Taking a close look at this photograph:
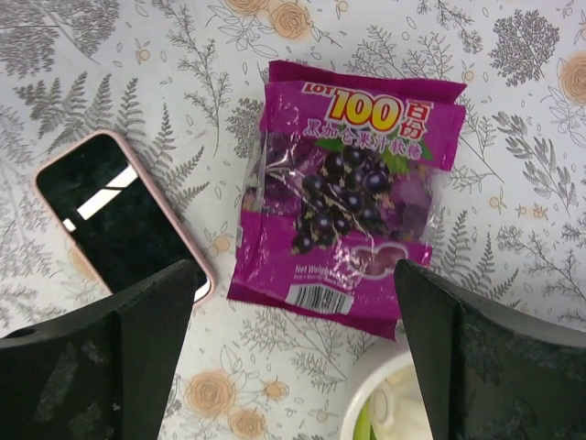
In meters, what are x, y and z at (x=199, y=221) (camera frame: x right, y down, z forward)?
(-0.078, -0.002, 0.286)

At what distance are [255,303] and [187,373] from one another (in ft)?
0.35

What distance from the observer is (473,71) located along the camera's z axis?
0.29 meters

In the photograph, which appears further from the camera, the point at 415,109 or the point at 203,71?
the point at 203,71

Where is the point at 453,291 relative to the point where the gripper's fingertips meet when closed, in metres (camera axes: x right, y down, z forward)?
(0.047, 0.000, -0.045)

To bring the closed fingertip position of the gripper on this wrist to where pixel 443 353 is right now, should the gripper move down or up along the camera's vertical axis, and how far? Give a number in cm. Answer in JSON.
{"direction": "down", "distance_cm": 1.7}

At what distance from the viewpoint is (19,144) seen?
0.27m

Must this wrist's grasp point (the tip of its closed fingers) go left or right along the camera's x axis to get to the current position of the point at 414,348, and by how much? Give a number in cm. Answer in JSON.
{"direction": "right", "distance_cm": 4.3}

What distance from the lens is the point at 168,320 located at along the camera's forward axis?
0.394ft

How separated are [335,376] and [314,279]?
117mm

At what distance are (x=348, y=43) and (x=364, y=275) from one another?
184 mm

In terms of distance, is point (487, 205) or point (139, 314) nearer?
point (139, 314)

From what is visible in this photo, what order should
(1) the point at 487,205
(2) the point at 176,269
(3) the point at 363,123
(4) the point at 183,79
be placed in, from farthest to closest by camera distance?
(1) the point at 487,205 > (4) the point at 183,79 > (3) the point at 363,123 > (2) the point at 176,269

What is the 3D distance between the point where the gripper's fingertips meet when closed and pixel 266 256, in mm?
76

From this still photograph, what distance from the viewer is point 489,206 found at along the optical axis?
30.4 centimetres

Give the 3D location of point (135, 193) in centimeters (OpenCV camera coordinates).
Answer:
(-12.1, -2.2, 26.8)

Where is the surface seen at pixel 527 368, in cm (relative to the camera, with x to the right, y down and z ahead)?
(4.1, 2.6, 6.3)

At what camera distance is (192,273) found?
150 mm

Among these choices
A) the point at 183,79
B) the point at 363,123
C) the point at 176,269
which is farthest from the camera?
the point at 183,79

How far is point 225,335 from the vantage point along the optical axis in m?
0.30

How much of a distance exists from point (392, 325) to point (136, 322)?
20.2 centimetres

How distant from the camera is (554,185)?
1.008 feet

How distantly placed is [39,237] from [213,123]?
0.16m

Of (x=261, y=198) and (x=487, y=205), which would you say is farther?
(x=487, y=205)

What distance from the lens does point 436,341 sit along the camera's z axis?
0.11m

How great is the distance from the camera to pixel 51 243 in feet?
0.91

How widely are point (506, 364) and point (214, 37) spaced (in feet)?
0.94
